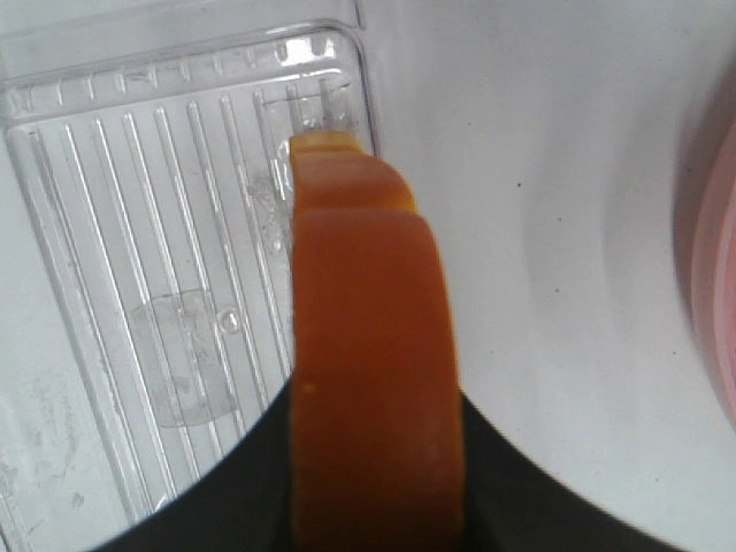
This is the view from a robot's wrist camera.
In three-dimensional space, how far apart are the surface at 557,154 and the surface at 527,251 in centimetres?
3.4 centimeters
dist the surface at 665,183 to the surface at 74,54 in centimetres?
19.8 centimeters
Compute the depth of the surface at 122,127 in camera coordinates. I need it in centimetres.
19.1 centimeters
How far from the surface at 121,411 is the surface at 122,127 in centimetres?
10.7 centimeters
Estimate the camera's range to the surface at 285,89. I need it in centimetres.
18.5 centimeters
At what distance from the camera does the surface at 74,54 appear in centimetres?
18.6 centimeters
The surface at 557,154 vs the surface at 121,411, which is nearer the lens?
the surface at 557,154
